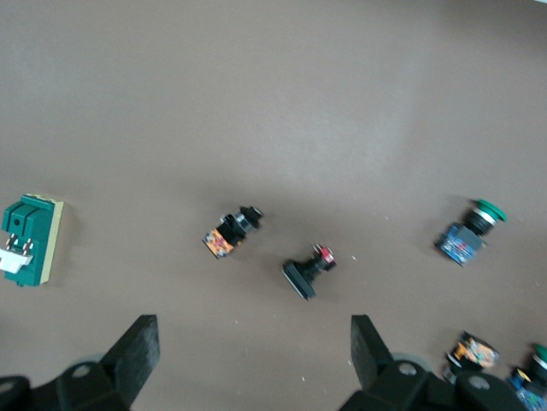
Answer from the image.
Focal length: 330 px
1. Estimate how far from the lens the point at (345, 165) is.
42.0 cm
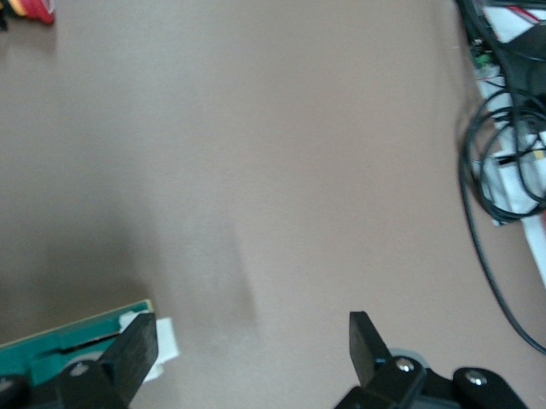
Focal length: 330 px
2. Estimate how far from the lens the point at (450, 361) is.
31.2 cm
